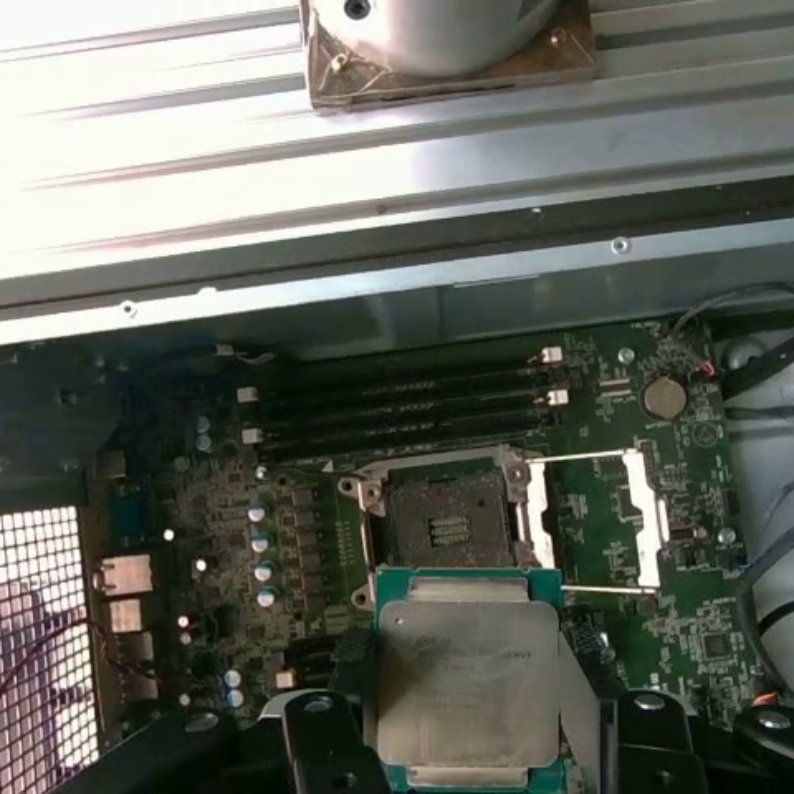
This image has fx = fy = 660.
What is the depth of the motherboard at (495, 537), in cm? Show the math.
Real span ≈ 28.2 cm
Opposite edges: (151, 565), (736, 519)
Span in pixels = √((736 - 151)² + (565 - 519)²) = 587 px
Depth = focal length · real span / span in pixels = 660 · 28.2 / 587 = 31.7 cm
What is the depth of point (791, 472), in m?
0.336
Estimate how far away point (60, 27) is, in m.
0.371
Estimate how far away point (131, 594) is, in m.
0.299
